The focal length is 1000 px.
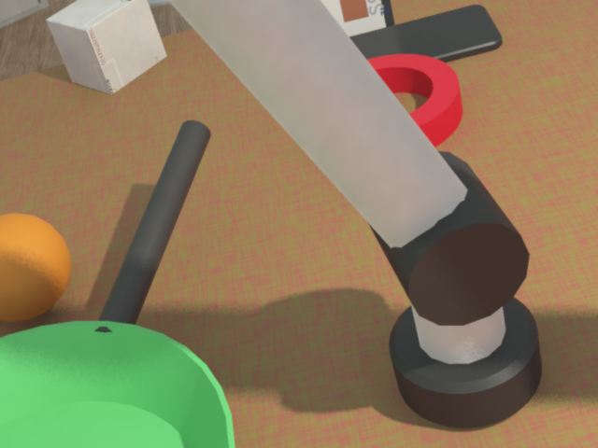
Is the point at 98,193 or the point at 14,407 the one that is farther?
the point at 98,193

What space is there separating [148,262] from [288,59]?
0.854 feet

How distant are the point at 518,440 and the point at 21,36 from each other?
7.604ft

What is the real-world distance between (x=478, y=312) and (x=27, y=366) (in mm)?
280

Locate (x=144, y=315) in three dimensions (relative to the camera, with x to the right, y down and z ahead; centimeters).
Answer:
(-10.1, 6.0, 65.7)

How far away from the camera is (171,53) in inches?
37.07

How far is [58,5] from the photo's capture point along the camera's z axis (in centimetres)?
270.0

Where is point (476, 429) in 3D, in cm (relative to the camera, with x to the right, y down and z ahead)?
(9.3, 10.8, 52.5)

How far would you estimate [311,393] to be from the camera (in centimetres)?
57.1

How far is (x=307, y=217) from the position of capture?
2.290 ft

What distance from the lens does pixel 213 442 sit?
1.720 ft

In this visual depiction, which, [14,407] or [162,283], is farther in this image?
[162,283]

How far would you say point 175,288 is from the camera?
2.201 feet

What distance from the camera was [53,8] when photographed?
8.818 feet

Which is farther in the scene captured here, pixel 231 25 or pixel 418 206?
pixel 418 206

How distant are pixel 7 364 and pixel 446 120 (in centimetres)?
34.6

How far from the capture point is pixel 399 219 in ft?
1.48
